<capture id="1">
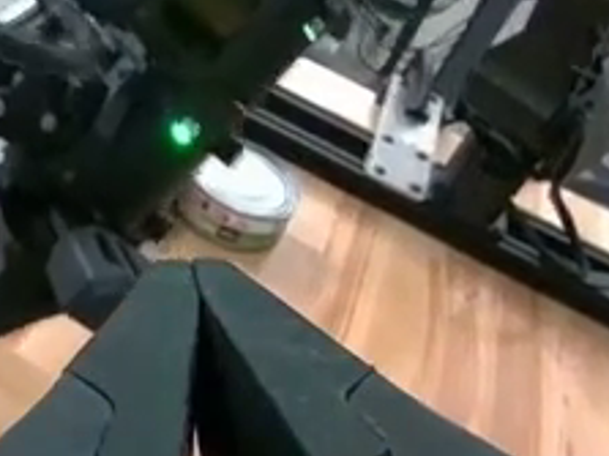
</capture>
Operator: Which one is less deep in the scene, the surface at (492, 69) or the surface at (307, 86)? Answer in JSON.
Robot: {"estimate": "surface at (492, 69)"}
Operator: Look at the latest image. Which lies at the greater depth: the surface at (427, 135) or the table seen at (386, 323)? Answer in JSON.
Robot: {"estimate": "surface at (427, 135)"}
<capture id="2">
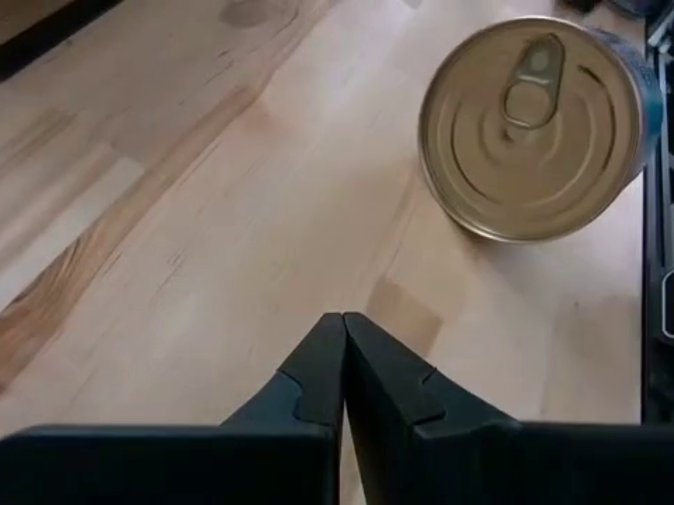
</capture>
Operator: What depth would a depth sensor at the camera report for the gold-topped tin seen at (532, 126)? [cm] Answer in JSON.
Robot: {"estimate_cm": 17.5}
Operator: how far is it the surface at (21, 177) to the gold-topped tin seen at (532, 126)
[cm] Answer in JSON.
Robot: {"estimate_cm": 17.9}
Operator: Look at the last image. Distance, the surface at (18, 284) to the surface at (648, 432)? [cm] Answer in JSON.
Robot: {"estimate_cm": 14.4}
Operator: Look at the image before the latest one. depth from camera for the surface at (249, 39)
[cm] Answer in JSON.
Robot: {"estimate_cm": 31.2}
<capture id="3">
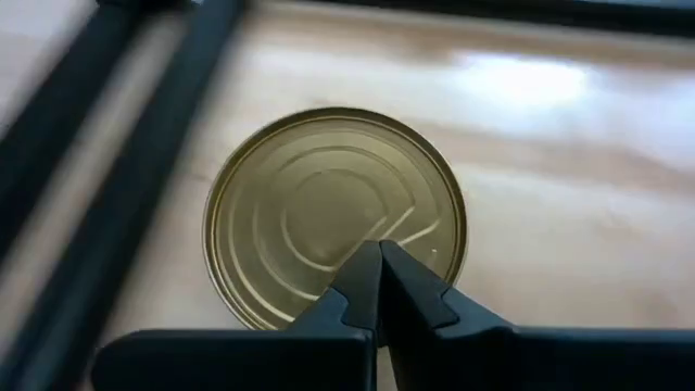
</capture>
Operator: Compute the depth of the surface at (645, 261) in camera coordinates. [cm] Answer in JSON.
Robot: {"estimate_cm": 12.3}
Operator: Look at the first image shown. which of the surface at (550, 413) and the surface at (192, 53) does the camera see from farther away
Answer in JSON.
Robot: {"estimate": "surface at (550, 413)"}
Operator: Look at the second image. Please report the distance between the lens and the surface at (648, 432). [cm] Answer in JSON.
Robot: {"estimate_cm": 3.6}
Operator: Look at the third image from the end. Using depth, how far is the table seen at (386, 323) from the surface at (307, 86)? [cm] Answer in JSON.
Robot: {"estimate_cm": 27.1}
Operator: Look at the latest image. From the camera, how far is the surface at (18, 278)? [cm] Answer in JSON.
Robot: {"estimate_cm": 13.4}
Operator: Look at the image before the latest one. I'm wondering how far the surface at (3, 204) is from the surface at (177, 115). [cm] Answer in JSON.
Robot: {"estimate_cm": 6.9}
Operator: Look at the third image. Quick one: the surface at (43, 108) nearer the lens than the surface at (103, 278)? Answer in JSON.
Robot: {"estimate": false}
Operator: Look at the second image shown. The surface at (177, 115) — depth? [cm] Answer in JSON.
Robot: {"estimate_cm": 17.3}
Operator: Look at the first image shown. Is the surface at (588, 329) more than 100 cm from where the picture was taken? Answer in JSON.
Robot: {"estimate": false}
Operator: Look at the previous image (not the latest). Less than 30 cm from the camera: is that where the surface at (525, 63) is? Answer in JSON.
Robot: {"estimate": true}
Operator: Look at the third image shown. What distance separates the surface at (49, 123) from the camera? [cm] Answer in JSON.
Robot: {"estimate_cm": 15.6}
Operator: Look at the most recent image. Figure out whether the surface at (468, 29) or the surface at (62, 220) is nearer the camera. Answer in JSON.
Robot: {"estimate": "surface at (62, 220)"}
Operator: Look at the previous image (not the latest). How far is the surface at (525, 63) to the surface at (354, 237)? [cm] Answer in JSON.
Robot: {"estimate_cm": 8.9}
